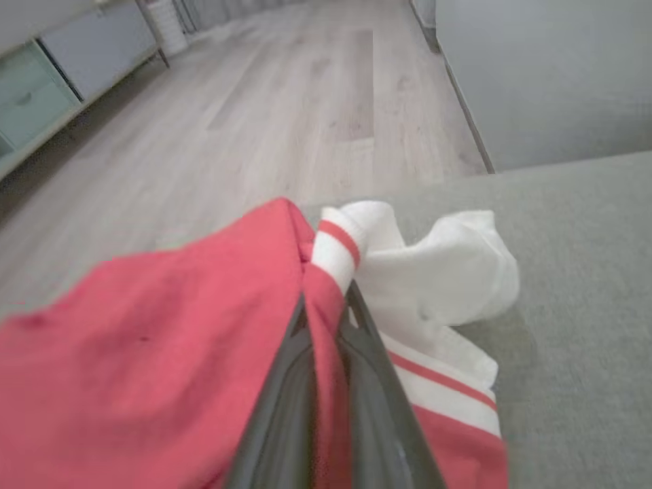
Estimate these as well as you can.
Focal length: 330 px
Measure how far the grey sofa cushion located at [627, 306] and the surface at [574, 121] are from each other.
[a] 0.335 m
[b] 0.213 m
[a] 0.335 m
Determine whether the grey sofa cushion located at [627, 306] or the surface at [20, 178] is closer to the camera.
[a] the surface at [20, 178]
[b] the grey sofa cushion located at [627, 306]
[b] the grey sofa cushion located at [627, 306]
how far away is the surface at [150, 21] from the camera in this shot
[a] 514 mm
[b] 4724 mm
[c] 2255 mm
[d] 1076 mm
[c] 2255 mm
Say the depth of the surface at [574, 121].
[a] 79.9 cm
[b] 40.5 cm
[b] 40.5 cm
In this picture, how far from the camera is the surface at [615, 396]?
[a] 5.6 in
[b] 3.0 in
[a] 5.6 in
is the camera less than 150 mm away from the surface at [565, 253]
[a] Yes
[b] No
[b] No
